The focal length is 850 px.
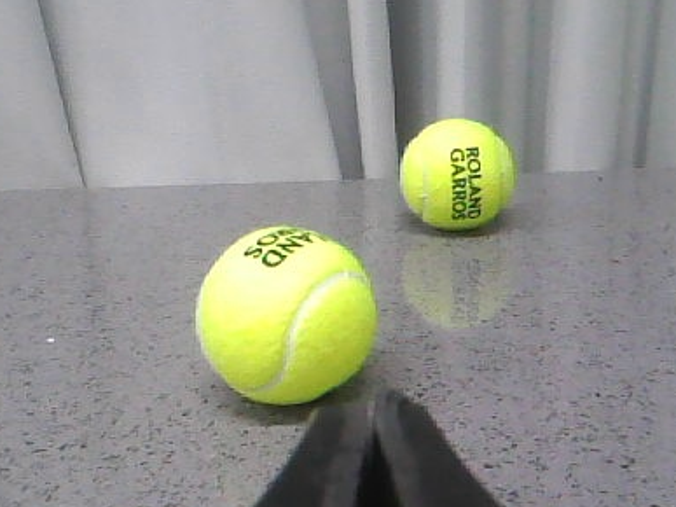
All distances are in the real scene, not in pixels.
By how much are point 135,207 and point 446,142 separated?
0.247 m

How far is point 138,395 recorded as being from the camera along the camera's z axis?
35.2 cm

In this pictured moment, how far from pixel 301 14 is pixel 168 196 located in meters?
0.165

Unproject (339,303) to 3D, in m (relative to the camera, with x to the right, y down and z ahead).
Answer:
(0.001, 0.018, 0.311)

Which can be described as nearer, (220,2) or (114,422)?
(114,422)

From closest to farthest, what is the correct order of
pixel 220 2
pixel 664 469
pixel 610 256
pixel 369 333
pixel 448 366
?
pixel 664 469, pixel 369 333, pixel 448 366, pixel 610 256, pixel 220 2

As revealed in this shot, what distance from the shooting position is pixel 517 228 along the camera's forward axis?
0.529 m

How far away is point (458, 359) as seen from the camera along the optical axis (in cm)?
36.5

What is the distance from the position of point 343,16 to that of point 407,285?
0.267 metres

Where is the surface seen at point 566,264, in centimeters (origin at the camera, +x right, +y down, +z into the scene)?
(12.5, 0.6, 46.3)

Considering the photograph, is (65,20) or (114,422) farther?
(65,20)

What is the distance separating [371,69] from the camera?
2.067 feet

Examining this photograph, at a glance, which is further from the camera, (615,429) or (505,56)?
(505,56)

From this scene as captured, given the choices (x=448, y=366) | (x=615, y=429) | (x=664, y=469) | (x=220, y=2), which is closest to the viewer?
(x=664, y=469)

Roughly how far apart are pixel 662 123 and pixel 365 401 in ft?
1.396

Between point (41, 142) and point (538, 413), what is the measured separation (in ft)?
1.586

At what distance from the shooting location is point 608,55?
619mm

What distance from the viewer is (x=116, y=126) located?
66.3cm

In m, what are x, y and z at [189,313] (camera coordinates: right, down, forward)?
(-0.074, 0.030, 0.430)

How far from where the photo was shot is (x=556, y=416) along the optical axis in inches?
12.42

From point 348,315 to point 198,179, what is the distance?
15.12 inches

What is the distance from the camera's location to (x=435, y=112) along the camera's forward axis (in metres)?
0.649

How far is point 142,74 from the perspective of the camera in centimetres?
64.5
